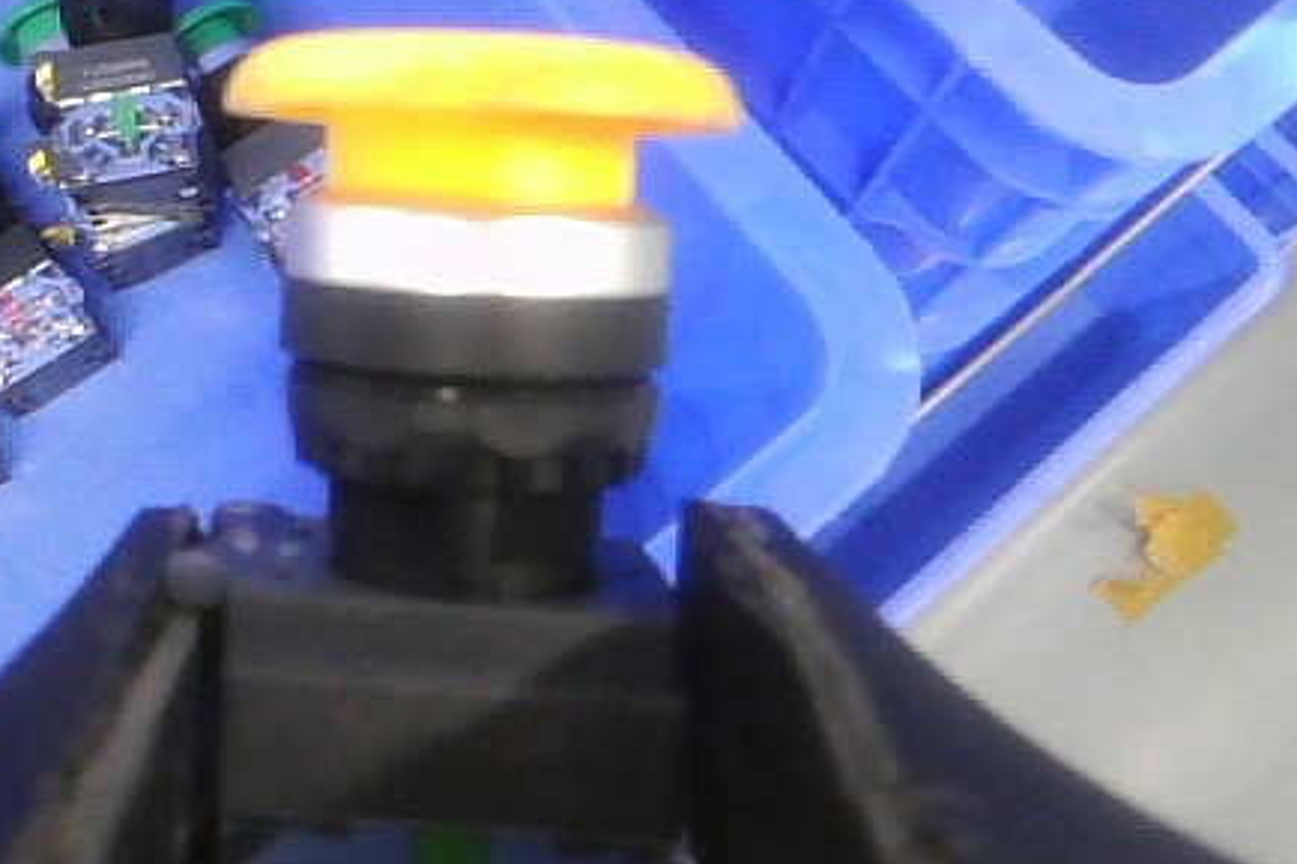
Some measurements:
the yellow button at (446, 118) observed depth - 104 millimetres
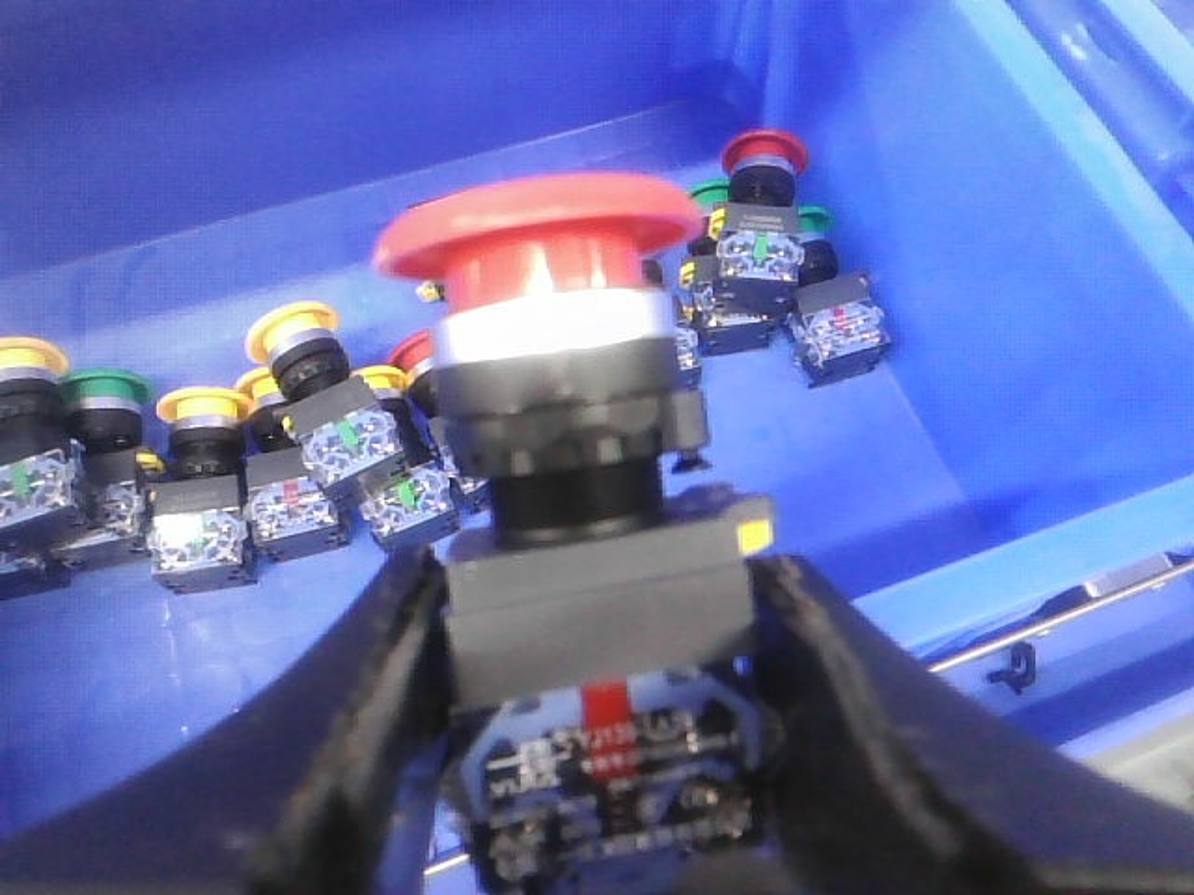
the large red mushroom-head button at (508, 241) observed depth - 106 millimetres
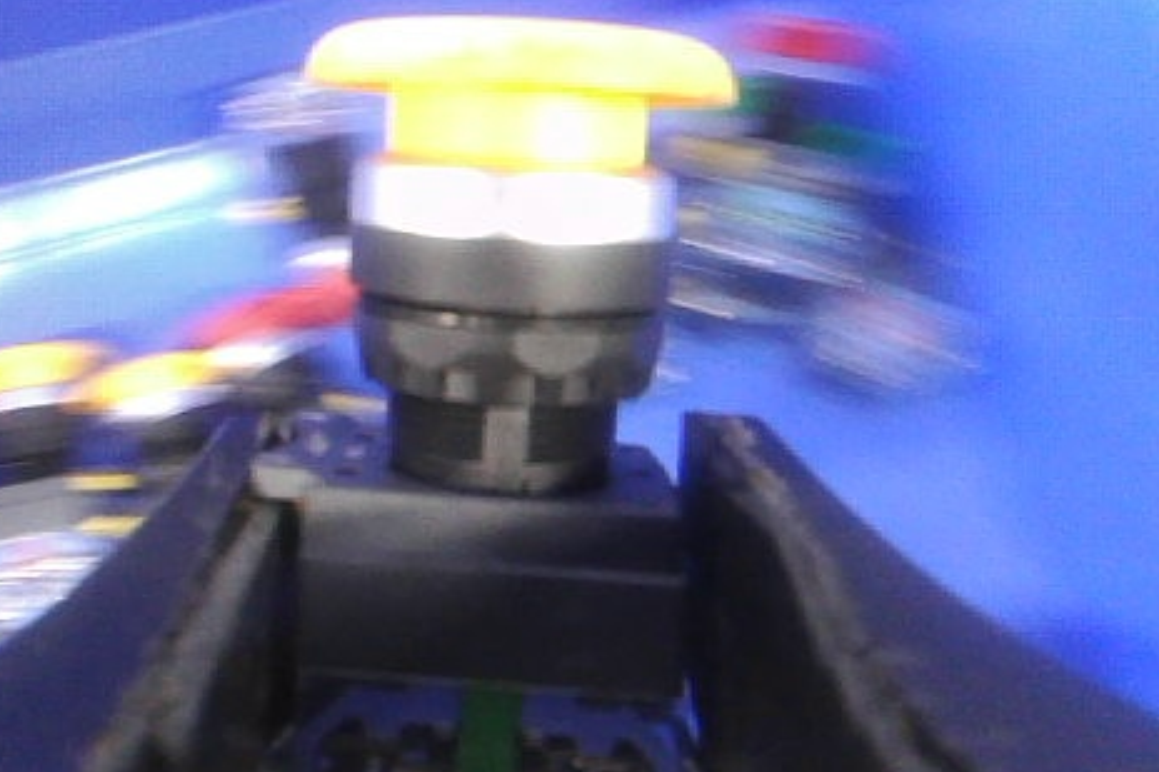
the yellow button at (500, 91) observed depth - 105 millimetres
